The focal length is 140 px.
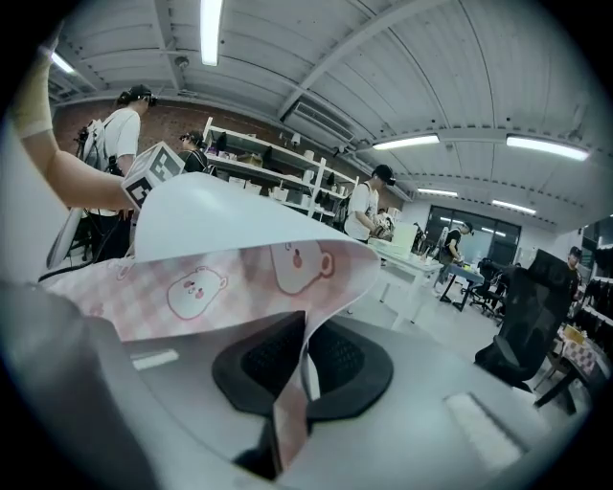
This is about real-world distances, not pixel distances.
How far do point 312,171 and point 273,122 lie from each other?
1.288 metres

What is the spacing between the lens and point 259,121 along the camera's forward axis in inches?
88.43

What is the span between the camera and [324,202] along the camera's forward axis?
2.792 metres

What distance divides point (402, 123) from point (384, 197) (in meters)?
3.031

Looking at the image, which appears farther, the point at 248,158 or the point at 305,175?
the point at 305,175

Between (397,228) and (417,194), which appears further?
(417,194)

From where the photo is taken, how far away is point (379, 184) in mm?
1469

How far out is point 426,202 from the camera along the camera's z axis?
4.499 metres

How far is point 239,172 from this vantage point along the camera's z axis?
7.608 feet

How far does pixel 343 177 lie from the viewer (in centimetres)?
284.3

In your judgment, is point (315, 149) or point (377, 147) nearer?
point (377, 147)

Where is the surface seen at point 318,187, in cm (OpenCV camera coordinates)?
(18.2, -103.9, 261.4)

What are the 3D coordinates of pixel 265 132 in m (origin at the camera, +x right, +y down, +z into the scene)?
(-0.845, -2.162, 2.382)

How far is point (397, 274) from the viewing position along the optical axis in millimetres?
1298

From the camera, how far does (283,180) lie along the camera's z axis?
2.393 metres

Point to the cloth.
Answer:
(239, 278)

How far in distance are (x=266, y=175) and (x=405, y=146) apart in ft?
9.755

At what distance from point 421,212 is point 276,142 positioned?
549.5cm
